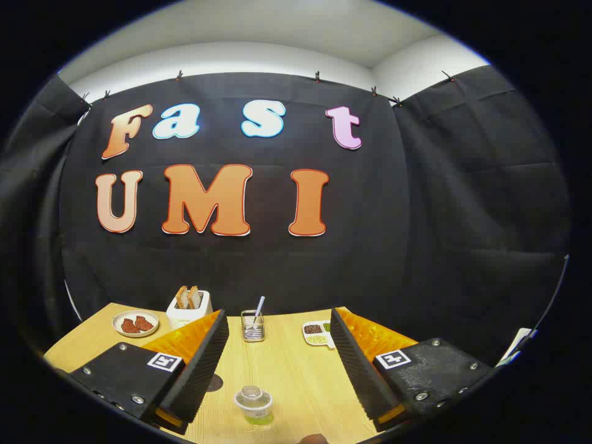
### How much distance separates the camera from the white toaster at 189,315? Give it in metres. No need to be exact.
0.44 m

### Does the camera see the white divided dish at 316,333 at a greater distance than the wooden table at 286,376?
yep

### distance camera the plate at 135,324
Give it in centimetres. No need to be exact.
47 cm

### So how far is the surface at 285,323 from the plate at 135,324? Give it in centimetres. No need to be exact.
60 cm

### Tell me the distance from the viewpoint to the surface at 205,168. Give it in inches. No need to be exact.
28 in

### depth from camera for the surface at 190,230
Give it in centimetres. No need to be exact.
70 cm

